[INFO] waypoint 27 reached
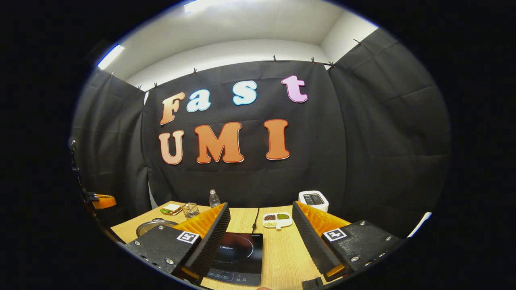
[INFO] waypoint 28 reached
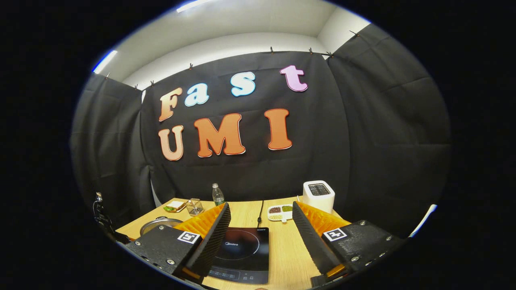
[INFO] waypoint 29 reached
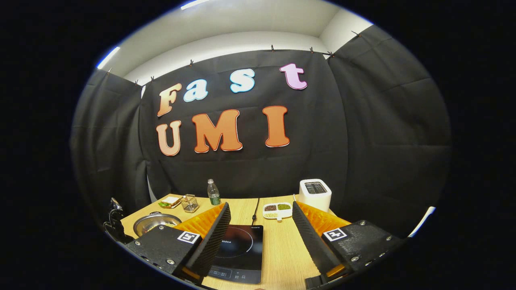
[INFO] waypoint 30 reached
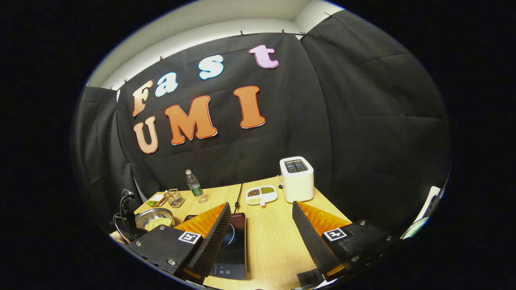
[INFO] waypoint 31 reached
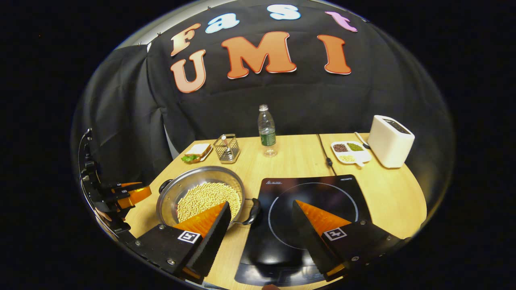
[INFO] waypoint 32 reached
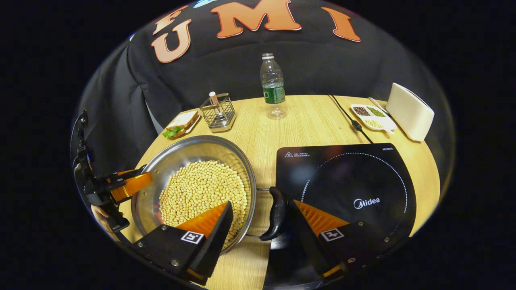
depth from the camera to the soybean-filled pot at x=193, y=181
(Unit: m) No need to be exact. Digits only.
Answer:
0.23
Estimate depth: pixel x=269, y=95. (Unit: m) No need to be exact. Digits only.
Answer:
0.32
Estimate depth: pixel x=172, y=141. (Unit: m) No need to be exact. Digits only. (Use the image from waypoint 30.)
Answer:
0.76
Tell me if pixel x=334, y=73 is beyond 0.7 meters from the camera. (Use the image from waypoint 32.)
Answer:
no
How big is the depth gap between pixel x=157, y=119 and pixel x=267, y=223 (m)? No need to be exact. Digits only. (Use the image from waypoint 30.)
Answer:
0.34
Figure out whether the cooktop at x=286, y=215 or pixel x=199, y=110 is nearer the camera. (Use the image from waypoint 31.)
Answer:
cooktop at x=286, y=215
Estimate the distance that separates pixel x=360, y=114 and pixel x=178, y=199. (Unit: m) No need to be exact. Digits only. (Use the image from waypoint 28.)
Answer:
1.58
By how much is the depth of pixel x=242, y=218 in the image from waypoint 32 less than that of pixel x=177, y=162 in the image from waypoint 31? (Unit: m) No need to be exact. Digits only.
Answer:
0.43
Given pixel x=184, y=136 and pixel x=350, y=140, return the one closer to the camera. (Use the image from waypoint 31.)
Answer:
pixel x=350, y=140
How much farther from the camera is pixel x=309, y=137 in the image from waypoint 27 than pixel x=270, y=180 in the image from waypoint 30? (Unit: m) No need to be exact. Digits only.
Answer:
0.12
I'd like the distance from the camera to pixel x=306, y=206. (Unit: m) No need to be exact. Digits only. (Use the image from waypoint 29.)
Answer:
0.13
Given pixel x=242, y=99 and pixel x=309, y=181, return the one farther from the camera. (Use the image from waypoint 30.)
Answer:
pixel x=242, y=99
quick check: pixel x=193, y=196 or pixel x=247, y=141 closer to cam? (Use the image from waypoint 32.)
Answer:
pixel x=193, y=196
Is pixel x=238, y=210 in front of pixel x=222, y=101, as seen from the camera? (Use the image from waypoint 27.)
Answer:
yes
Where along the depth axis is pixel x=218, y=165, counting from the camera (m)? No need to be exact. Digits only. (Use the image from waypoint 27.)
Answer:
0.88
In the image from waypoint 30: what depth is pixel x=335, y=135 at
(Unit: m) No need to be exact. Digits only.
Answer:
0.80
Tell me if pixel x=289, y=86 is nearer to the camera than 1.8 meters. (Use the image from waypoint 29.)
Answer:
yes
